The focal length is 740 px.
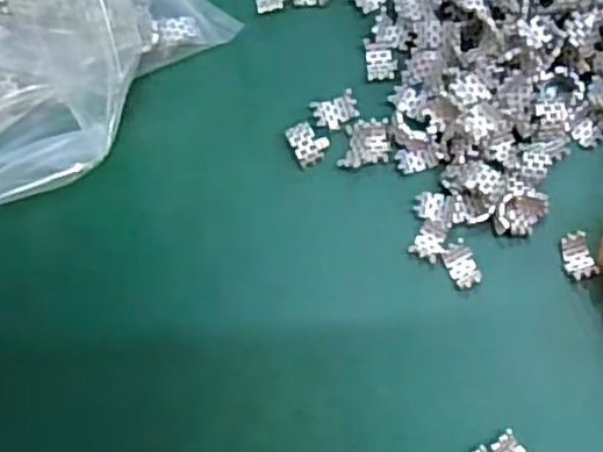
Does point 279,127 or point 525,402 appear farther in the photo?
point 279,127

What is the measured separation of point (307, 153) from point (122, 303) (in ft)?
0.290

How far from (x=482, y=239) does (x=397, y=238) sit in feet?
0.105

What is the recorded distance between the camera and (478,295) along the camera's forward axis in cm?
26.7

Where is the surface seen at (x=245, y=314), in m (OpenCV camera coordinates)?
(-0.020, 0.033, 0.277)

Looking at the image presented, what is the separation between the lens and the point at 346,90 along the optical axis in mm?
284

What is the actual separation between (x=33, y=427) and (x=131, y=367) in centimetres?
3.9

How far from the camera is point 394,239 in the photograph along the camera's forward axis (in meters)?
0.274

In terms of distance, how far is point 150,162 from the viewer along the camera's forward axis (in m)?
0.287

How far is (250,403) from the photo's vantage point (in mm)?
269

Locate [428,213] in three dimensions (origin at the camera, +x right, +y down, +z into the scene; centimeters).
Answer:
(4.7, -0.5, 27.3)

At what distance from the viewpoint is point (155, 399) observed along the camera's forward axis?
273 mm

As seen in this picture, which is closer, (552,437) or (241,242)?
(552,437)

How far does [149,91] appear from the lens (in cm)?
29.1

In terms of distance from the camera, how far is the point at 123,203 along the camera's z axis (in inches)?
11.30

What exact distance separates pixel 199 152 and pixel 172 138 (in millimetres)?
11

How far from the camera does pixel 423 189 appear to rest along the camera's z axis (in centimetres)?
27.5

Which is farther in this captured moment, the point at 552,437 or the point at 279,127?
the point at 279,127

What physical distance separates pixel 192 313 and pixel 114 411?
4.5 cm

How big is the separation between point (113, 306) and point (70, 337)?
0.74 inches

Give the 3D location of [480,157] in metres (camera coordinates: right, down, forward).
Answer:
(0.066, -0.025, 0.267)
